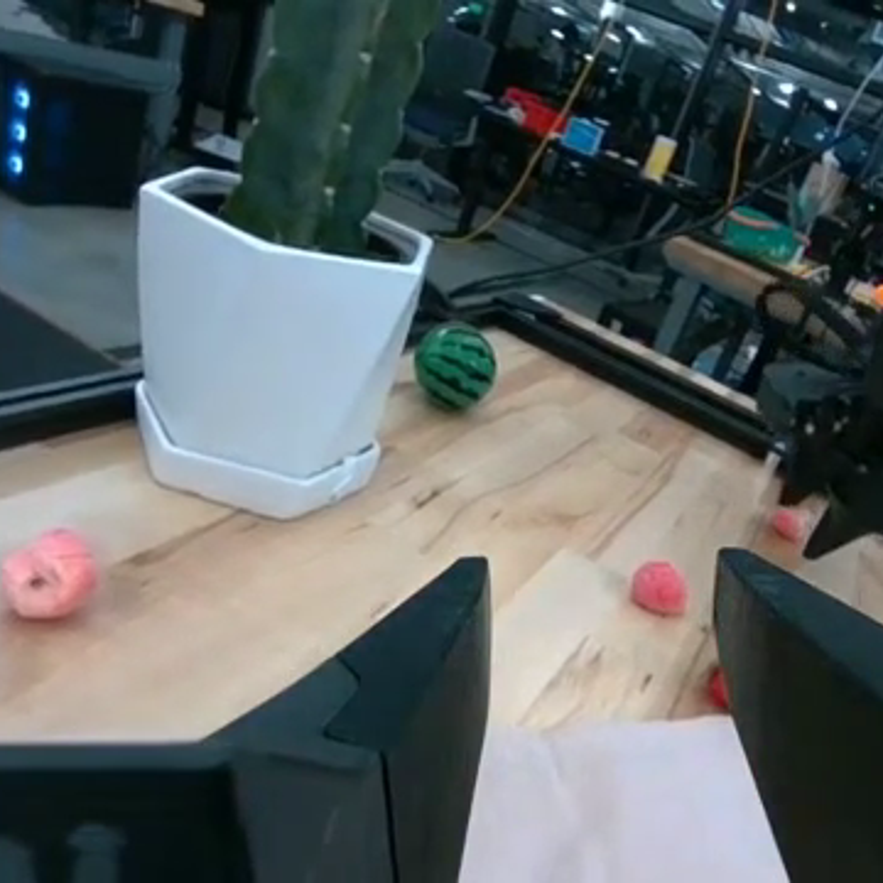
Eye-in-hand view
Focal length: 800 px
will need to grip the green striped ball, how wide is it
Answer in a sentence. The width across the green striped ball works out to 5.8cm.
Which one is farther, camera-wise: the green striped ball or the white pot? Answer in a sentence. Comparing the green striped ball with the white pot, the object at greater depth is the green striped ball.
